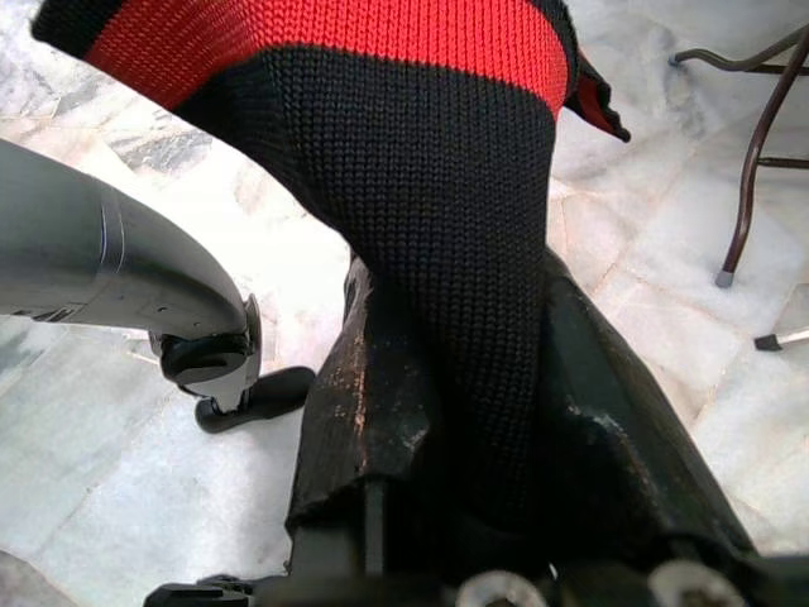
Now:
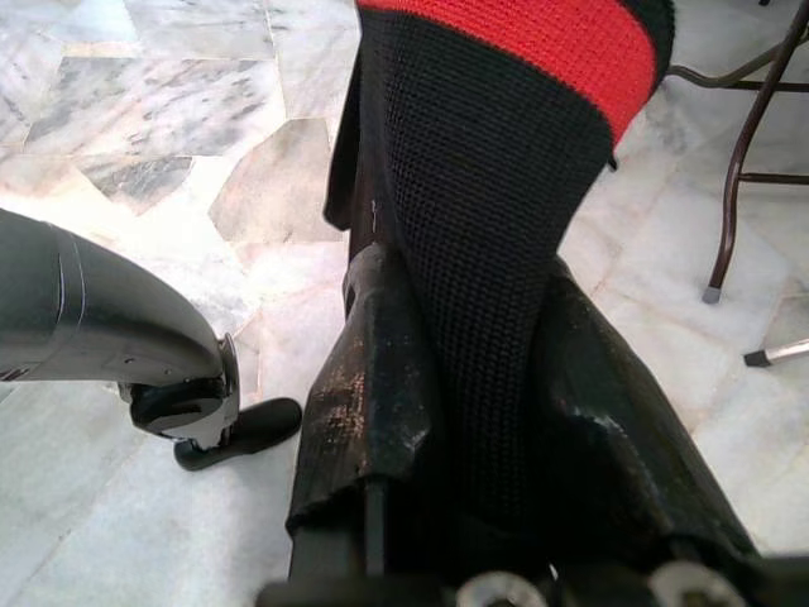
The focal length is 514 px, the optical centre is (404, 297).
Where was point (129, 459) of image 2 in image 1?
[152, 420]
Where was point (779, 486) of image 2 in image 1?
[783, 466]
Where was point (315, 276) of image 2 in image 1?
[333, 251]
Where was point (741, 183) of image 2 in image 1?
[759, 168]
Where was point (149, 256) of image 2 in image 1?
hidden
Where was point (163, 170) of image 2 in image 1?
[186, 144]
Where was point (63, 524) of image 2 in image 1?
[91, 478]
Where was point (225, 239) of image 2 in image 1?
[246, 213]
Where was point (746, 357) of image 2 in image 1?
[756, 341]
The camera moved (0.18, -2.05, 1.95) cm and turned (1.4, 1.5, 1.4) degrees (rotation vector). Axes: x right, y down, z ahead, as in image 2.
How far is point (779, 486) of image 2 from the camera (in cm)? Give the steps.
Match in image 1: (783, 466)
Lens distortion: small
Without the rotation = (783, 466) rotated by (-1.4, -1.5, -1.4) degrees = (770, 468)
Shift in y = 468 − 486 = -18 px
Pixels from centre = 468 − 297 = 171 px
Depth = (focal length × move down − pixels from centre × move ahead) / shift = (514 × (-2.05) − 171 × 1.95) / (-18) = (-1053.7 − 333.45) / (-18) = -1387.15 / (-18) = 77.1 cm
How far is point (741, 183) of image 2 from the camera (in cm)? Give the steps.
Match in image 1: (759, 168)
Lens distortion: small
Without the rotation = (759, 168) rotated by (-1.4, -1.5, -1.4) degrees = (734, 175)
Shift in y = 175 − 183 = -8 px, too small to triangulate
Estimated depth ≈ 108.8 cm
